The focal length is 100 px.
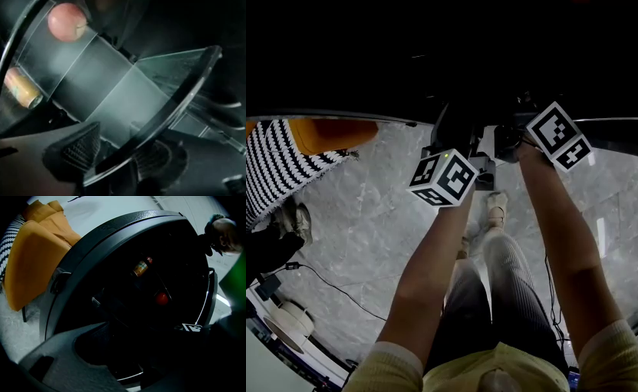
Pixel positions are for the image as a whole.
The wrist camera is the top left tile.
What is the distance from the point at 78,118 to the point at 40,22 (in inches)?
14.05

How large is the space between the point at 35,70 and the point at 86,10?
269 millimetres

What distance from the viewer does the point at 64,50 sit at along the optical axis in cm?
23.7

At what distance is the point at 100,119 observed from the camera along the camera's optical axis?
0.330 m

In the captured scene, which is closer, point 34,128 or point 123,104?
point 34,128

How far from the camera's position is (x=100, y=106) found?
12.37 inches

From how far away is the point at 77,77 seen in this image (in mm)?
272

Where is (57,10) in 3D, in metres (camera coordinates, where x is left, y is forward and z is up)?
(0.115, 0.102, 0.146)

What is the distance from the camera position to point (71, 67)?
25.8 cm

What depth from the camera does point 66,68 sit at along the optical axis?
258 millimetres

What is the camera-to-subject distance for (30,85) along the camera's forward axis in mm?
179

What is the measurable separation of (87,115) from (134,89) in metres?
0.176

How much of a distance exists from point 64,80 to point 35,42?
0.171 m

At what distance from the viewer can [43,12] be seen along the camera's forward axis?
0.583ft

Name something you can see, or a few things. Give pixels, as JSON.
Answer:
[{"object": "glass shelf", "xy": [118, 81]}]

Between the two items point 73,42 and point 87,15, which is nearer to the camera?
point 87,15

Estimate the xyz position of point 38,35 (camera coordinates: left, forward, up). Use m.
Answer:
(0.278, 0.205, 0.190)

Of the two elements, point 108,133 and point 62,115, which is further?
point 108,133
